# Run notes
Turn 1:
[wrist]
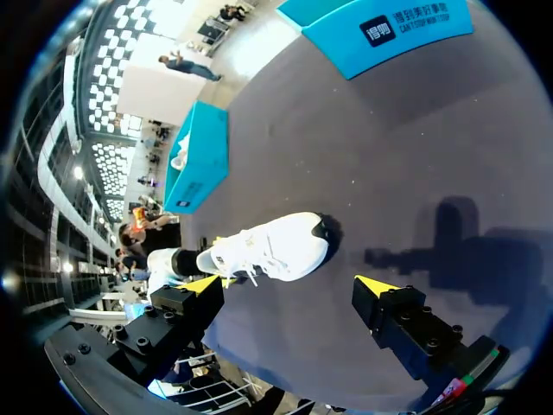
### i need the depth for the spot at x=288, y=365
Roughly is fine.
0.31 metres

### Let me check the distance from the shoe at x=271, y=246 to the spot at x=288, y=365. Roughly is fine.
0.30 metres

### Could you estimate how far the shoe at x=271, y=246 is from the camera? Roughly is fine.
0.27 metres

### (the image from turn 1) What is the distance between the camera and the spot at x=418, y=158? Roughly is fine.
0.19 metres

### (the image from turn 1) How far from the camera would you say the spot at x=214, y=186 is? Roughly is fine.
0.57 metres

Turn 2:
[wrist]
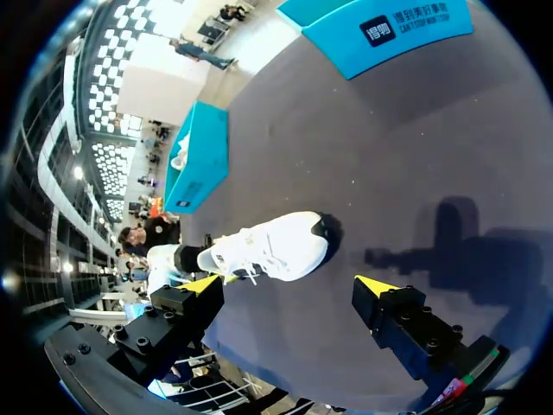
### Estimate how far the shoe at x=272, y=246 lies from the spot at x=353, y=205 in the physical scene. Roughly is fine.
0.14 metres

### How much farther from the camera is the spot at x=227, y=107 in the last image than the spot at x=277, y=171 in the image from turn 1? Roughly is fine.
0.24 metres

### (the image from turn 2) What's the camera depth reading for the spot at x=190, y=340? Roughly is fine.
0.06 metres

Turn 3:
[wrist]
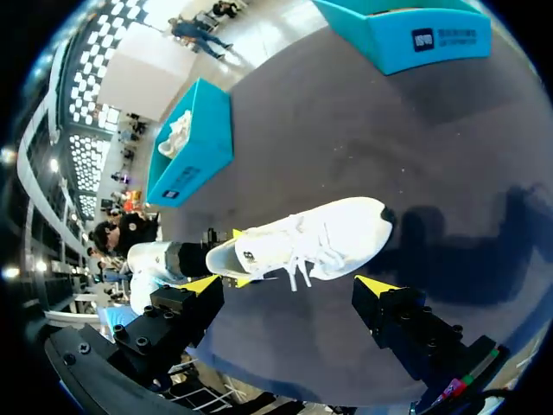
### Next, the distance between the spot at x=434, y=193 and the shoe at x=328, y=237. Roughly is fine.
0.18 metres

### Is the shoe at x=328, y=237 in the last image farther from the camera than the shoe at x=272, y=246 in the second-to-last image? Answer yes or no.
no

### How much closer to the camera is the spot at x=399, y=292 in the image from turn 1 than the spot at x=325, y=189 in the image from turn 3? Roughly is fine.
0.23 metres

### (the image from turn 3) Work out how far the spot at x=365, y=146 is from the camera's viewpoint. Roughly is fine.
0.27 metres

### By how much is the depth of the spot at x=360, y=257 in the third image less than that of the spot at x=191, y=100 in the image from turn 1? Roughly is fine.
4.14 metres

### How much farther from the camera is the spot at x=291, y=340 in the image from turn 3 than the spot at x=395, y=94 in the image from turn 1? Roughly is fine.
0.09 metres

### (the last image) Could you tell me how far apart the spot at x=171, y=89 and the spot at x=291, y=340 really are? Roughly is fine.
6.24 metres

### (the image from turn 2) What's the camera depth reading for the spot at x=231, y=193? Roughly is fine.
0.50 metres

